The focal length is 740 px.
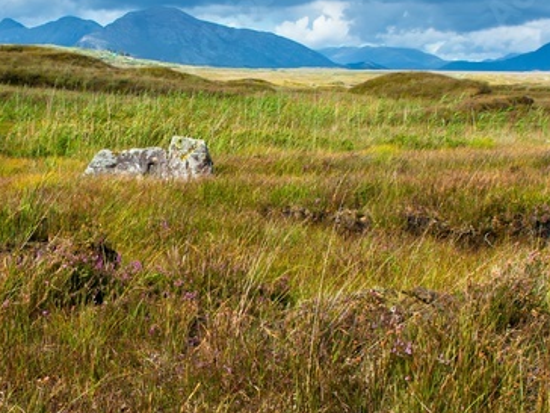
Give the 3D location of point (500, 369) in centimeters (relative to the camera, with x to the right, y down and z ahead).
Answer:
(97, 72, 344)

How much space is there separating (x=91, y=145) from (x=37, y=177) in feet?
21.8

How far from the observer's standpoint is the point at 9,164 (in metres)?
10.9

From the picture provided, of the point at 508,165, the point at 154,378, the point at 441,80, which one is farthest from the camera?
the point at 441,80

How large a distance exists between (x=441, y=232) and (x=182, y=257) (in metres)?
3.96

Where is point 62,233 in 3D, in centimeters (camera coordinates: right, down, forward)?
(-167, 21, 562)

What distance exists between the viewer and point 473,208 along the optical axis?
343 inches

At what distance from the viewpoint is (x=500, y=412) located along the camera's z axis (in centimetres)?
303

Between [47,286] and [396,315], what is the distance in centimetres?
193

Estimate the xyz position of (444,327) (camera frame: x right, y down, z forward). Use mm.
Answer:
(802, 592, 3753)

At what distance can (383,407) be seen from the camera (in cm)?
314

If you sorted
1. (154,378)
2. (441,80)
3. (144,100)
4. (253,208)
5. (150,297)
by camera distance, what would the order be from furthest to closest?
(441,80) > (144,100) > (253,208) > (150,297) > (154,378)

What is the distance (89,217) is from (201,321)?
254 centimetres

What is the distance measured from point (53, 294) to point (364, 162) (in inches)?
350

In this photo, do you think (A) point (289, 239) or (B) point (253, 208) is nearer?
(A) point (289, 239)

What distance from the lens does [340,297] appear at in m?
4.19

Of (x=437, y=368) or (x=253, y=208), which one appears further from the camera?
(x=253, y=208)

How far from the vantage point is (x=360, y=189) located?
30.9 ft

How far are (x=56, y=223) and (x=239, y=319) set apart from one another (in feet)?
8.99

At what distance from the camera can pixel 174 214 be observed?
7.06 metres

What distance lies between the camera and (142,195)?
25.2ft

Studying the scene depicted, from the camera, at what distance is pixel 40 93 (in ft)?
91.6
